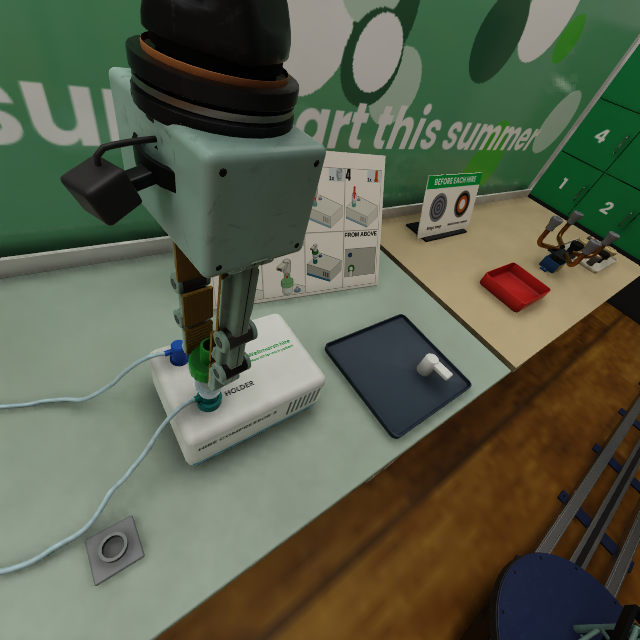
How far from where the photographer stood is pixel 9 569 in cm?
34.6

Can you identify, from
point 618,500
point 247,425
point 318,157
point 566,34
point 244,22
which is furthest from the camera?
point 618,500

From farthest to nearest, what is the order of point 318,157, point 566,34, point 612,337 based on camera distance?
1. point 612,337
2. point 566,34
3. point 318,157

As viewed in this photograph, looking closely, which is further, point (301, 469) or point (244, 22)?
point (301, 469)

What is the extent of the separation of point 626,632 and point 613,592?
66.9 cm

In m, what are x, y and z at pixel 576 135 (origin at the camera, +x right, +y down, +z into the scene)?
(2.134, -1.535, 2.756)

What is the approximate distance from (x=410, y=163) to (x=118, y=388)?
102.2cm

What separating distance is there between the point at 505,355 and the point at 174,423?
737mm

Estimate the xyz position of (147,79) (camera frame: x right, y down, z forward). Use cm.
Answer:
(-8.1, -11.3, 15.6)

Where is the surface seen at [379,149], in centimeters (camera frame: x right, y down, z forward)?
(17.0, -48.7, 94.7)

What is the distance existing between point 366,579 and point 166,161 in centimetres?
133.9

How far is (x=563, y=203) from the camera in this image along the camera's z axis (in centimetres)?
295.3

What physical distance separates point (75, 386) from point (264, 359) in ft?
0.93

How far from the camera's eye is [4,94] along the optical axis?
46.5 cm

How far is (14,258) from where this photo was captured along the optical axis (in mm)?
579

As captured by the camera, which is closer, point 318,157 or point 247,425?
point 318,157

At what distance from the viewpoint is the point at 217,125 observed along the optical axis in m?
0.16

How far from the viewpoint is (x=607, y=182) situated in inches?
105.65

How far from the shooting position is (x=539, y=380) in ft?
6.52

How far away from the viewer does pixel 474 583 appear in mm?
1169

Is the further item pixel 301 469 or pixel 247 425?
pixel 301 469

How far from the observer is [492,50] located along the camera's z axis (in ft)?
3.04

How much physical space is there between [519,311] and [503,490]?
947mm
